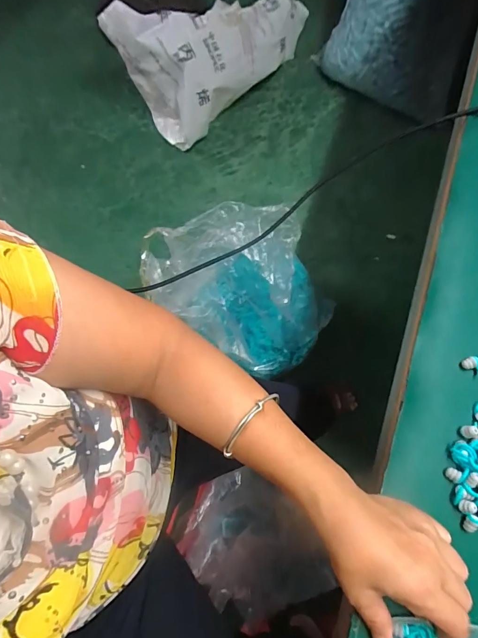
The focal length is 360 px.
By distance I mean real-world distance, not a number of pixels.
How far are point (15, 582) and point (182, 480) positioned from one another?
1.069 ft

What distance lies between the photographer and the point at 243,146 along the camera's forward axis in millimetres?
1254

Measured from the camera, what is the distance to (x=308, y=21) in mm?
1216

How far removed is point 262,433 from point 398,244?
106.4 centimetres

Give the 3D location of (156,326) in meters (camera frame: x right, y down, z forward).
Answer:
(-0.066, 0.009, 0.291)

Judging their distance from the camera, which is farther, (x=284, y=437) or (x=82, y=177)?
(x=82, y=177)

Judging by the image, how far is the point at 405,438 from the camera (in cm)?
31.1

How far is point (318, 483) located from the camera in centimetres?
25.9

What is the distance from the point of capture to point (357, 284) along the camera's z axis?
1.152 metres

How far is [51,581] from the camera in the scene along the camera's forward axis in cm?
22.8

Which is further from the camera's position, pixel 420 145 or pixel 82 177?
pixel 82 177

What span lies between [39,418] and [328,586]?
0.776m

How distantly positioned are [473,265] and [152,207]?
1093 millimetres

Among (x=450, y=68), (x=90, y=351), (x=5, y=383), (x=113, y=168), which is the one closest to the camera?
(x=5, y=383)

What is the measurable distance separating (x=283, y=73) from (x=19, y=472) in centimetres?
148.8

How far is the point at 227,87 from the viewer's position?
1142 mm

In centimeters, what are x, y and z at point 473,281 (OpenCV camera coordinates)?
(24.1, -3.4, 36.4)

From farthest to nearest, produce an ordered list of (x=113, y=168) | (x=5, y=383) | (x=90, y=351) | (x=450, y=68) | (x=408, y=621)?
(x=113, y=168)
(x=450, y=68)
(x=408, y=621)
(x=90, y=351)
(x=5, y=383)

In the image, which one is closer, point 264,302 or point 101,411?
point 101,411

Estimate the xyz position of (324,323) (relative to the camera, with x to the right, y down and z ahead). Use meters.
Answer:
(0.252, 0.023, 1.043)

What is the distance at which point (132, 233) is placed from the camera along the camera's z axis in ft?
3.846

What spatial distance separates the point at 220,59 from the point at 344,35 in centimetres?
39.9

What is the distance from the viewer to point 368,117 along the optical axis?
125.4 cm
